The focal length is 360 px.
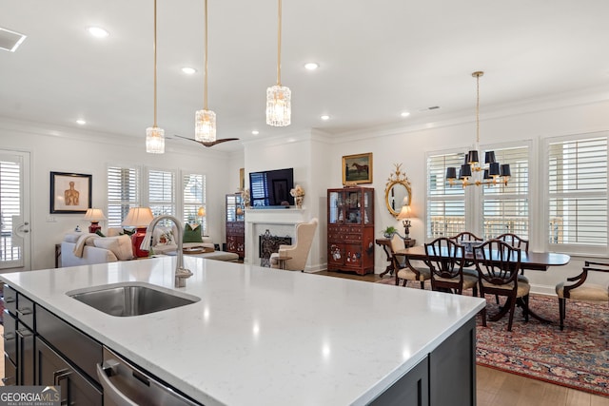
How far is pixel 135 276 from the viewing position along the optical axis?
79.6 inches

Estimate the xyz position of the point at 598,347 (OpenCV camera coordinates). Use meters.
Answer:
(2.54, 1.25, 3.11)

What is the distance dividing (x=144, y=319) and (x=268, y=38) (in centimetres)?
289

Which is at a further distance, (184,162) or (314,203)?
(184,162)

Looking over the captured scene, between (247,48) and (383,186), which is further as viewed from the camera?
(383,186)

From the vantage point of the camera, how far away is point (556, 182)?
16.5 feet

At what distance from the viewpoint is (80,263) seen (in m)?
5.23

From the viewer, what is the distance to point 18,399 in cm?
136

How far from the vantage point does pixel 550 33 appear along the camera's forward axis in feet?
10.7

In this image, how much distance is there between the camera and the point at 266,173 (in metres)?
7.65

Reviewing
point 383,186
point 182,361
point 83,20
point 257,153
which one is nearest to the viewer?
point 182,361

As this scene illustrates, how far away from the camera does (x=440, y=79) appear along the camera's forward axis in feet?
14.4

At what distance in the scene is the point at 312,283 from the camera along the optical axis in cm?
180

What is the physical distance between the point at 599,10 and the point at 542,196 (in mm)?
2841

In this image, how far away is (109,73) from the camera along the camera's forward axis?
4.17 metres

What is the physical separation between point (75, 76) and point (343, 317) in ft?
14.9

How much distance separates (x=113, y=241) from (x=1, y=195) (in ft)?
9.85

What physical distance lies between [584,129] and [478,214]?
5.79 feet

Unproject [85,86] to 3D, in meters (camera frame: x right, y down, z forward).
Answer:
(-2.80, -1.49, 4.58)

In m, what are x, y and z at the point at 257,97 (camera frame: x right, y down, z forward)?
(-0.67, -1.50, 5.10)

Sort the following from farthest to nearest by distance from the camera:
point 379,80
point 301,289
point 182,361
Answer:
point 379,80 > point 301,289 > point 182,361

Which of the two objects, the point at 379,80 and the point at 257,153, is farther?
the point at 257,153

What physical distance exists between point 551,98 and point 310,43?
3.76m
